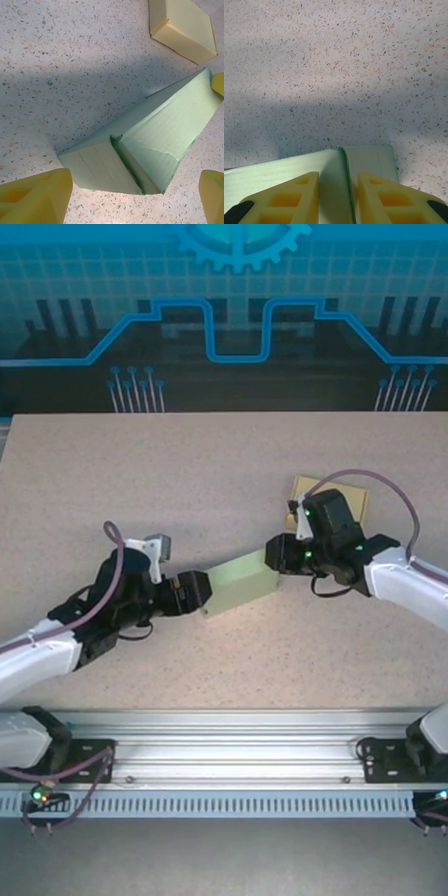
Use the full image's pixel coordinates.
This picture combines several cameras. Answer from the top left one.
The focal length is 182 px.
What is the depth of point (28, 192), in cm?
7.0
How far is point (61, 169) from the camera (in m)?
0.085
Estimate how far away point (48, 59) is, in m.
0.195
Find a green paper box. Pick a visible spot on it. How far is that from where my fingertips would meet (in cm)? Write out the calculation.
Where the fingertips would meet: at (135, 178), depth: about 9.3 cm
Green paper box: at (156, 135), depth: about 11.9 cm
Ahead = object depth - fingertip depth = 11.9 - 9.3 = 2.6 cm
Right of the fingertips: about 1.4 cm
Down from the fingertips: about -1.9 cm
Total distance = sqrt(ahead^2 + right^2 + down^2) = sqrt(2.6^2 + 1.4^2 + (-1.9)^2) = 3.5 cm
